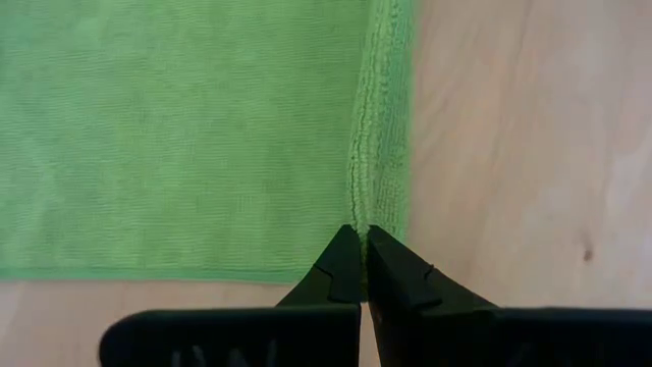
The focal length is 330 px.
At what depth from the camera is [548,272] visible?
0.134m

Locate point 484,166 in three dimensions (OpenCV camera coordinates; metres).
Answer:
(0.067, -0.009, 0.142)

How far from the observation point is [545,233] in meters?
0.136

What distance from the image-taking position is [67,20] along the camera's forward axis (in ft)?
0.523

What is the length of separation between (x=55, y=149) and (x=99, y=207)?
3.6 centimetres

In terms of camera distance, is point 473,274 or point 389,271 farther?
point 473,274

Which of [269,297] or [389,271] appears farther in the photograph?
[269,297]

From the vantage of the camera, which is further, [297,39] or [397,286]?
[297,39]

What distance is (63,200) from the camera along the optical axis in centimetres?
14.8

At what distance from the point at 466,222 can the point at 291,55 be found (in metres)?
0.107

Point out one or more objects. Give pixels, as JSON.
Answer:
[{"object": "green towel", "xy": [359, 208]}]

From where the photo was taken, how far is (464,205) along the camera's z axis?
14.0 centimetres

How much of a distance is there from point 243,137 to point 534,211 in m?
0.129

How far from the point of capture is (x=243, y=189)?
0.144m

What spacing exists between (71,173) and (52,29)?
2.90 inches

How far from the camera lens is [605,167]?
139 millimetres

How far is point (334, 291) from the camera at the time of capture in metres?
0.064

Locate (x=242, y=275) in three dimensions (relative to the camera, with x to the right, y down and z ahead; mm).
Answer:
(-36, 38, 139)
